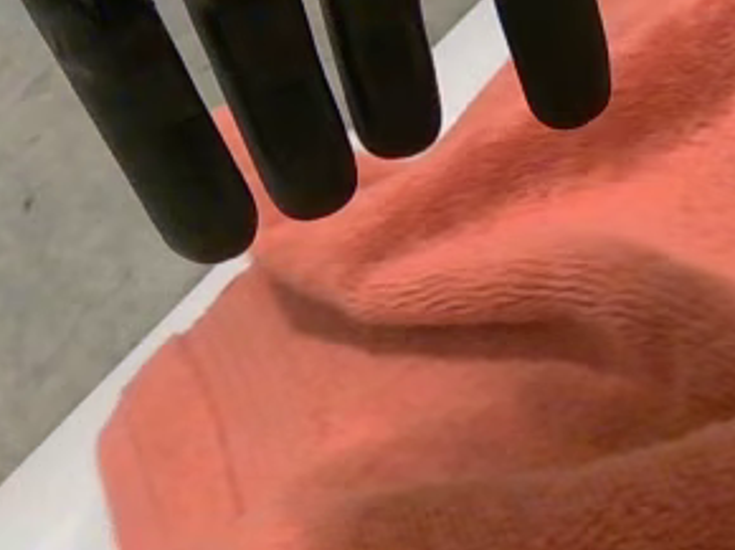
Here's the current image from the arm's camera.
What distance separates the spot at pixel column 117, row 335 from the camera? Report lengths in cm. 62.0 cm
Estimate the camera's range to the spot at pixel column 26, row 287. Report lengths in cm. 60.1 cm
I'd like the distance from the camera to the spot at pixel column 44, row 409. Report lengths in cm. 60.9 cm
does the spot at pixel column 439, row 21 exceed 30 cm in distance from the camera yes
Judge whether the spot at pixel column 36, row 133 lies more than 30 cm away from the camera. yes
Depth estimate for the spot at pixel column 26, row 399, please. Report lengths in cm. 60.6 cm
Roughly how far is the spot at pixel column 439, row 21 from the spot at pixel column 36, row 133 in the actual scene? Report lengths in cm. 26.2 cm
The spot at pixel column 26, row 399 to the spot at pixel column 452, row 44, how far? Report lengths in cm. 33.2 cm
